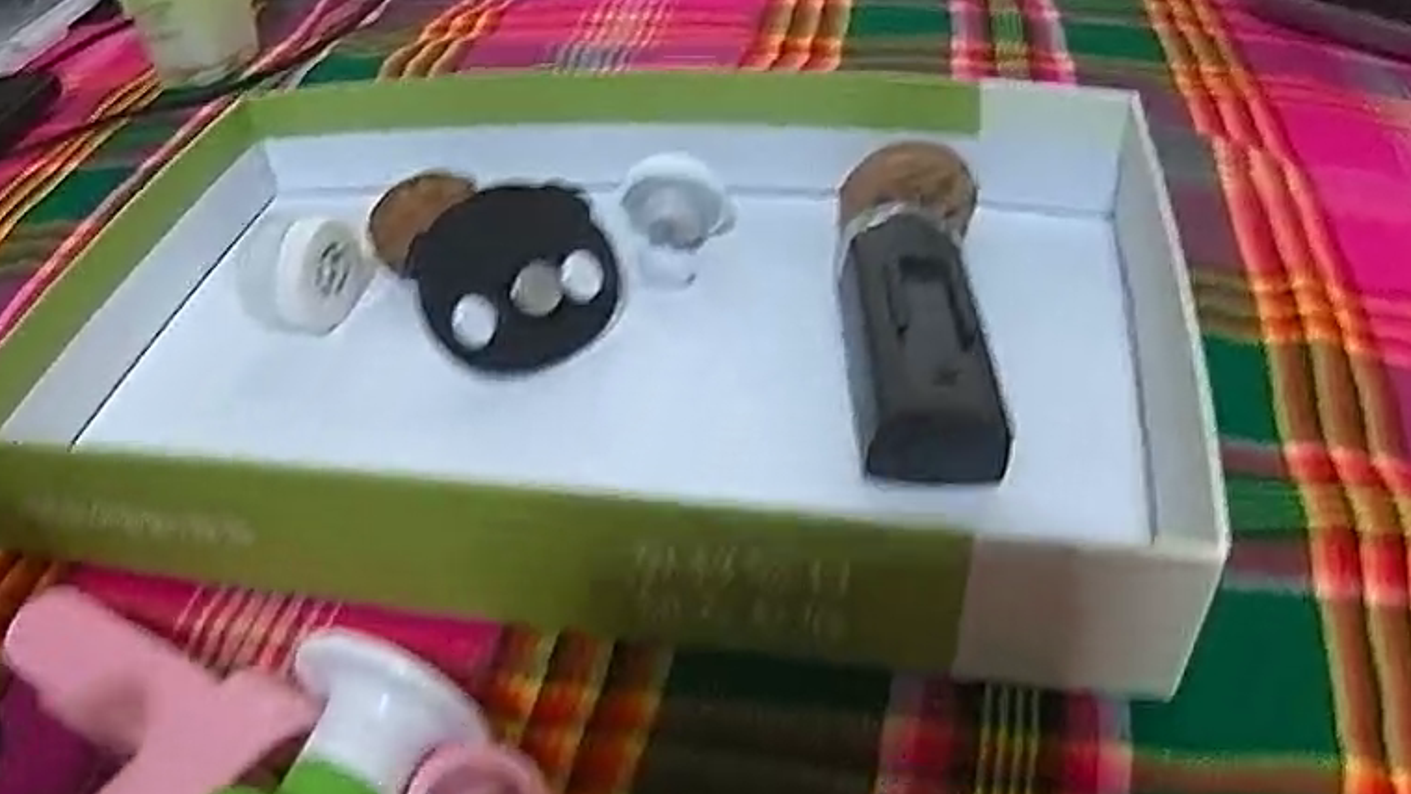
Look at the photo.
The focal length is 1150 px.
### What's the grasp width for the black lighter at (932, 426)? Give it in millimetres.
Somewhere near 27 millimetres.

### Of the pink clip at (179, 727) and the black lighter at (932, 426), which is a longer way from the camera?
The black lighter lies farther out.

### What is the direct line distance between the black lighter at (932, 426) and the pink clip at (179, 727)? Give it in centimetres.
Just about 13.5 centimetres.

